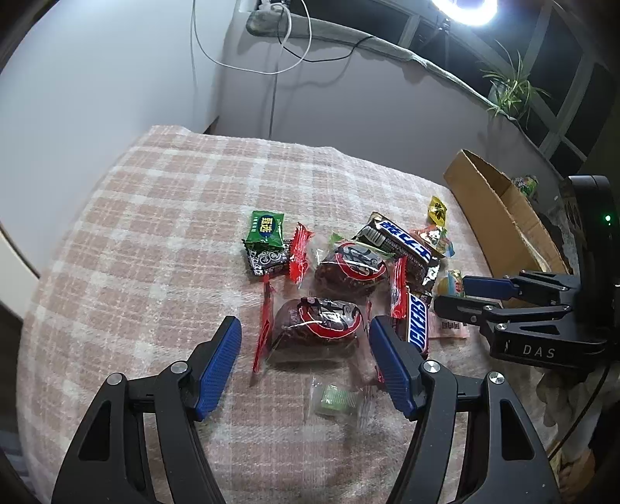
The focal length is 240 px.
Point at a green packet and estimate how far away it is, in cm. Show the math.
Pixel: (266, 230)
Edges: (250, 226), (282, 231)
Size in the image = √((282 - 250)² + (231 - 226)²) = 32 px
True size ≈ 2.2 cm
Depth = focal length · true size / size in the image = 240 · 2.2 / 32 = 16.5 cm
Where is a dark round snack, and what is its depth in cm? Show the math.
Pixel: (310, 328)
Edges: (272, 331), (364, 326)
Size in the image = √((364 - 272)² + (331 - 326)²) = 92 px
True size ≈ 4.3 cm
Depth = focal length · true size / size in the image = 240 · 4.3 / 92 = 11.2 cm
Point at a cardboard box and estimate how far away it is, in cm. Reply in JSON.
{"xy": [496, 209], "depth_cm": 20.9}
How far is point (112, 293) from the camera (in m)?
0.112
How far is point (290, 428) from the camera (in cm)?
9.8
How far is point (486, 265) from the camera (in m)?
0.223
